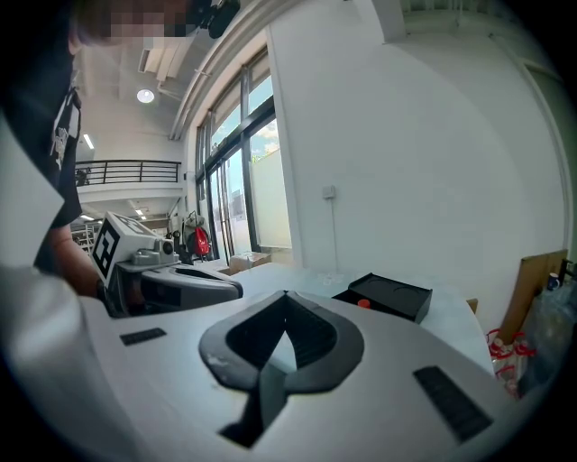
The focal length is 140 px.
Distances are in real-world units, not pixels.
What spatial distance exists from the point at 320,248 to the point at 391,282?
633 mm

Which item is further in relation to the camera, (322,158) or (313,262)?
(313,262)

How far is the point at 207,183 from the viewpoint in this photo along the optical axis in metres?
2.891

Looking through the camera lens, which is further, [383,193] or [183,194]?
[183,194]

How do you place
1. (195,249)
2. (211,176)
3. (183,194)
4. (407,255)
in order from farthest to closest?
(183,194) → (211,176) → (195,249) → (407,255)

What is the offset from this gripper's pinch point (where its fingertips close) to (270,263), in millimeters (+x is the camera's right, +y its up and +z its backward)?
(-149, -243, -1013)

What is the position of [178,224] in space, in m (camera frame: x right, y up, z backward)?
(-3.716, 0.125, -3.848)

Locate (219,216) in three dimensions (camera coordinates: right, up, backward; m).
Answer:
(-1.424, 0.244, -2.630)

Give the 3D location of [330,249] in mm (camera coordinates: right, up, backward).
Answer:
(307, -158, -968)

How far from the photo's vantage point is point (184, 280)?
0.110 m

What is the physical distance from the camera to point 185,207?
11.736 ft

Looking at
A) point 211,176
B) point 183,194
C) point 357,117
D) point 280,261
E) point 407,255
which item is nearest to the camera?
point 407,255

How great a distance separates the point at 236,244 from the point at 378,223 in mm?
2227

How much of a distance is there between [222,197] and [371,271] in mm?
2651

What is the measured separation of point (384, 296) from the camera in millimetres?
343

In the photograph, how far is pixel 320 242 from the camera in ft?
3.316

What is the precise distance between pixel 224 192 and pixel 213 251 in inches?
59.37

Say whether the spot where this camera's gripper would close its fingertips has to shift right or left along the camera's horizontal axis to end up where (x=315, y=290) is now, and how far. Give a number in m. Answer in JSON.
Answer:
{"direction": "right", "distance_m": 0.130}

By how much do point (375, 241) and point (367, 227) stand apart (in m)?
0.100

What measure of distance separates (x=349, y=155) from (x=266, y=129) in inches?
59.32

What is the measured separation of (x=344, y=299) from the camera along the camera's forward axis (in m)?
0.430

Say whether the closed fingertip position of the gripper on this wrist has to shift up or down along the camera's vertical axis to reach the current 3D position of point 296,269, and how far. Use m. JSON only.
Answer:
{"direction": "down", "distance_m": 0.228}

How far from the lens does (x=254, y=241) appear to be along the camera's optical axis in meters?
1.993

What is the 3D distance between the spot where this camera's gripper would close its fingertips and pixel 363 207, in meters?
0.862

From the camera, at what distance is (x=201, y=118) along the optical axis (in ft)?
10.198

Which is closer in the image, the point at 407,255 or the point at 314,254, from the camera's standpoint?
the point at 407,255

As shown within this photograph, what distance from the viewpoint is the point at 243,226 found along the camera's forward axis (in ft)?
7.063
